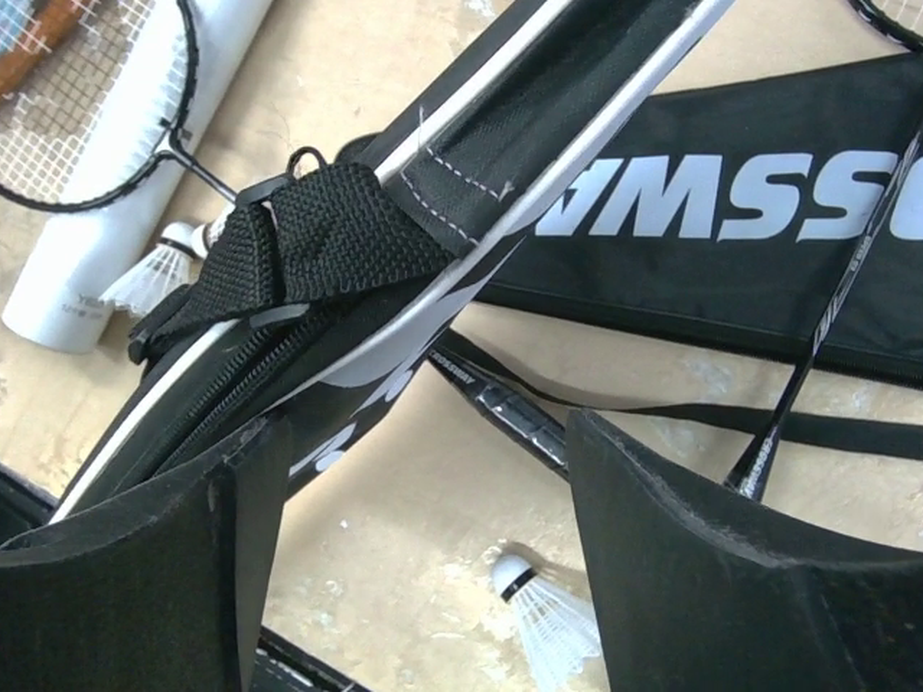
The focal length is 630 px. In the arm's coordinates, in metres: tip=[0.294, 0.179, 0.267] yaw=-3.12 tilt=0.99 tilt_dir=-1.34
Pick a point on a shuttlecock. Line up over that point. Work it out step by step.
Shuttlecock: at (555, 616)
Where the gripper would land: (556, 405)
Offset right in the picture ≈ 0.001 m
Offset up in the picture ≈ -0.119 m
Picture right, in the arm's axes = (cos(yaw), sin(yaw)) = (cos(-3.12), sin(-3.12)) = (-1.000, -0.022)
Picture up, in the arm's axes = (-sin(yaw), cos(yaw)) = (0.022, -1.000)
Move = offset right * picture right + offset up * picture up = 0.001 * (-1.000, -0.022) + (-0.119) * (0.022, -1.000) = (-0.004, 0.119) m
Target = tip + move = (0.294, 0.179) + (-0.004, 0.119) = (0.290, 0.298) m
Length of the move = sqrt((-0.004)^2 + 0.119^2) = 0.119 m
Already lined up (within 0.02 m)? 0.119 >= 0.02, so no
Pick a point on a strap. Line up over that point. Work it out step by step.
Strap: at (920, 443)
Where the gripper would land: (556, 405)
Offset right in the picture ≈ 0.196 m
Offset up in the picture ≈ -0.020 m
Picture right, in the arm's axes = (cos(yaw), sin(yaw)) = (cos(-3.12), sin(-3.12)) = (-1.000, -0.022)
Picture up, in the arm's axes = (-sin(yaw), cos(yaw)) = (0.022, -1.000)
Move = offset right * picture right + offset up * picture up = 0.196 * (-1.000, -0.022) + (-0.020) * (0.022, -1.000) = (-0.196, 0.016) m
Target = tip + move = (0.294, 0.179) + (-0.196, 0.016) = (0.098, 0.195) m
Length of the move = sqrt((-0.196)^2 + 0.016^2) = 0.197 m
Already lined up (within 0.02 m)? 0.197 >= 0.02, so no
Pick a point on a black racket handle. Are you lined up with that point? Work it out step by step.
Black racket handle: at (752, 475)
Where the gripper would land: (556, 405)
Offset right in the picture ≈ 0.104 m
Offset up in the picture ≈ -0.035 m
Picture right, in the arm's axes = (cos(yaw), sin(yaw)) = (cos(-3.12), sin(-3.12)) = (-1.000, -0.022)
Picture up, in the arm's axes = (-sin(yaw), cos(yaw)) = (0.022, -1.000)
Move = offset right * picture right + offset up * picture up = 0.104 * (-1.000, -0.022) + (-0.035) * (0.022, -1.000) = (-0.105, 0.033) m
Target = tip + move = (0.294, 0.179) + (-0.105, 0.033) = (0.189, 0.212) m
Length of the move = sqrt((-0.105)^2 + 0.033^2) = 0.110 m
Lined up (within 0.02 m)? 0.110 >= 0.02, so no
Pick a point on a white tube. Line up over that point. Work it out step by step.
White tube: at (88, 248)
Where the gripper would land: (556, 405)
Offset right in the picture ≈ -0.314 m
Offset up in the picture ≈ 0.111 m
Picture right, in the arm's axes = (cos(yaw), sin(yaw)) = (cos(-3.12), sin(-3.12)) = (-1.000, -0.022)
Picture up, in the arm's axes = (-sin(yaw), cos(yaw)) = (0.022, -1.000)
Move = offset right * picture right + offset up * picture up = -0.314 * (-1.000, -0.022) + 0.111 * (0.022, -1.000) = (0.316, -0.104) m
Target = tip + move = (0.294, 0.179) + (0.316, -0.104) = (0.610, 0.075) m
Length of the move = sqrt(0.316^2 + (-0.104)^2) = 0.333 m
Already lined up (within 0.02 m)? 0.333 >= 0.02, so no
